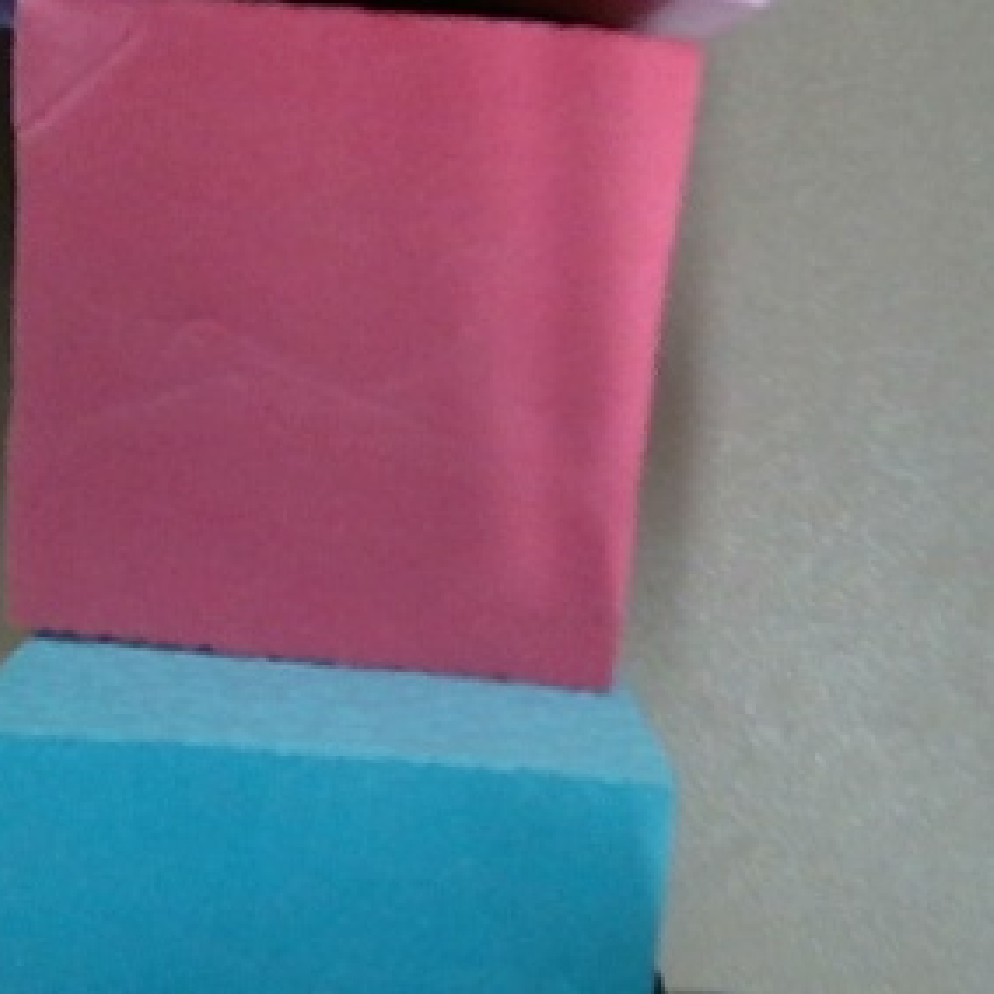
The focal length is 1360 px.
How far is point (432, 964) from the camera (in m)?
0.11
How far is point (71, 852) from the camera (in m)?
0.10
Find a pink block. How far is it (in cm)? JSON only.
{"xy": [344, 257], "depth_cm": 11.5}
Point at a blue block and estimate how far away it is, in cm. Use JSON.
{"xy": [299, 939], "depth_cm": 10.5}
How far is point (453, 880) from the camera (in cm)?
10.4
